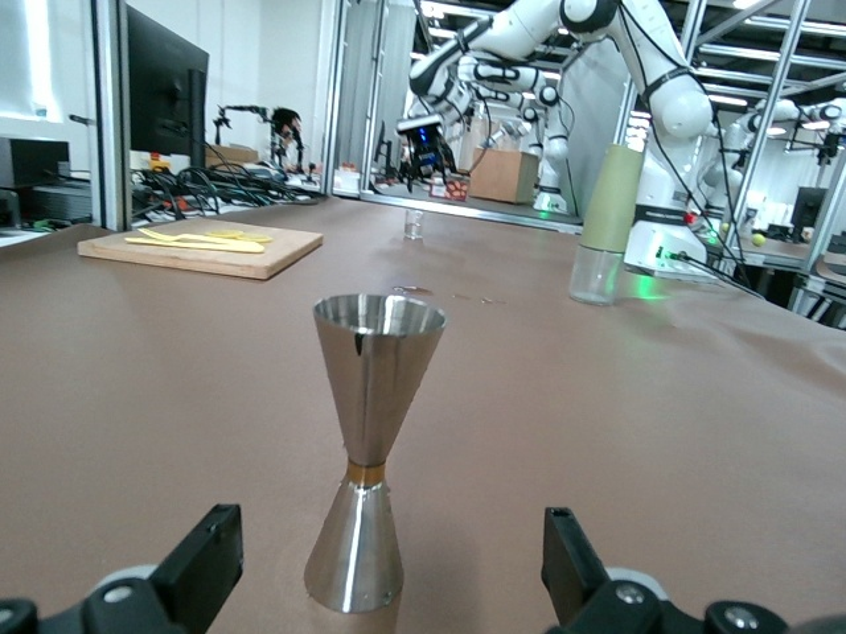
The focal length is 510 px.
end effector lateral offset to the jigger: Left by 0.2 inches.
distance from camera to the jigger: 6.3 inches.
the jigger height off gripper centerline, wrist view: Up by 2.2 inches.
